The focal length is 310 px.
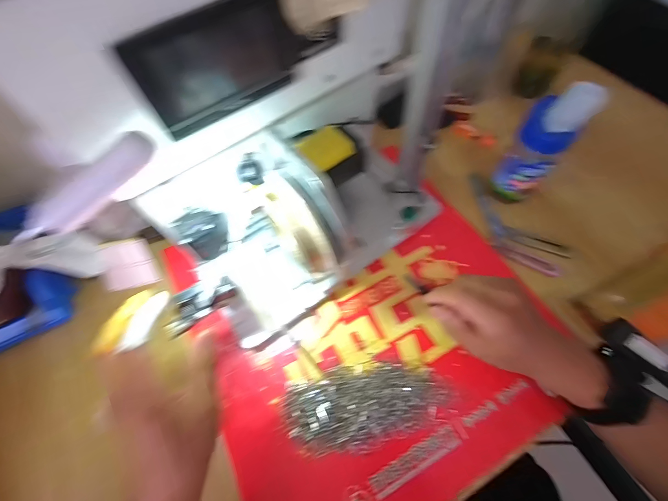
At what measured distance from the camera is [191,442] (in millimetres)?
247

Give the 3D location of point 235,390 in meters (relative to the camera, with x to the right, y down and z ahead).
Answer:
(-0.122, 0.174, 0.387)

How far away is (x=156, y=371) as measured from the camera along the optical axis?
0.240 m

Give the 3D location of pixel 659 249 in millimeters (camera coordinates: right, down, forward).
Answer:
(455, -1, 435)

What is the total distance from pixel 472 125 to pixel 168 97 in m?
0.511

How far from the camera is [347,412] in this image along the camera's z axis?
0.364 m

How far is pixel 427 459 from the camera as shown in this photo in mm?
348

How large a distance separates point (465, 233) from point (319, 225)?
29.1 cm

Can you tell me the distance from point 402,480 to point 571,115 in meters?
0.461

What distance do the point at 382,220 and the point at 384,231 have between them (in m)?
0.018

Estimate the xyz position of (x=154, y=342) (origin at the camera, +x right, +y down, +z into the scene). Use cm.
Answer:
(-14.3, 7.3, 24.7)

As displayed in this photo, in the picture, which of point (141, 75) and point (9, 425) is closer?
point (141, 75)

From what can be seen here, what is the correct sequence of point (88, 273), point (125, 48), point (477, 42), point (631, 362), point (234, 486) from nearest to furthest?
1. point (125, 48)
2. point (631, 362)
3. point (234, 486)
4. point (88, 273)
5. point (477, 42)

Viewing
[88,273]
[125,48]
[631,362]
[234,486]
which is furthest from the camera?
[88,273]

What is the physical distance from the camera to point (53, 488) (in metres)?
0.366

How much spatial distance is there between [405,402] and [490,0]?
64.1 centimetres

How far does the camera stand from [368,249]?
46.5cm

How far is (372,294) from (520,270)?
0.216 meters

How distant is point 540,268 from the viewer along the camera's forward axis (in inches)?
17.29

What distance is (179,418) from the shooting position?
0.792 feet

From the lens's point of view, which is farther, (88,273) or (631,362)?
(88,273)

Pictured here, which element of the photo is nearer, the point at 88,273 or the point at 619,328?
the point at 619,328

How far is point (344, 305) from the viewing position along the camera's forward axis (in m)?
0.433
